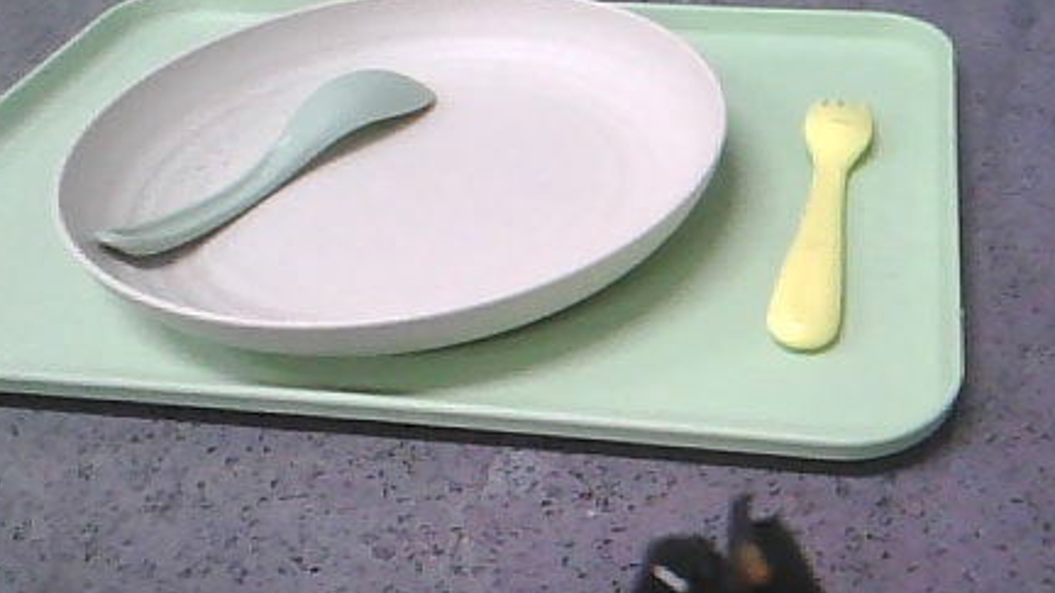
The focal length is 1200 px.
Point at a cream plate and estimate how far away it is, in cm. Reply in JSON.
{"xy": [570, 142], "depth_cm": 45.7}
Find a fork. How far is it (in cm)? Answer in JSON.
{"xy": [809, 294], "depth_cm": 36.7}
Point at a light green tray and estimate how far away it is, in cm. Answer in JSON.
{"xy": [667, 359], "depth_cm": 35.7}
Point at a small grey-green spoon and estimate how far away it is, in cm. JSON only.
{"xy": [362, 98], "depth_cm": 45.8}
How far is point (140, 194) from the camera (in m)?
0.422
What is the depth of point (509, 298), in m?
0.335
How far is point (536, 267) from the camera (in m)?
0.395
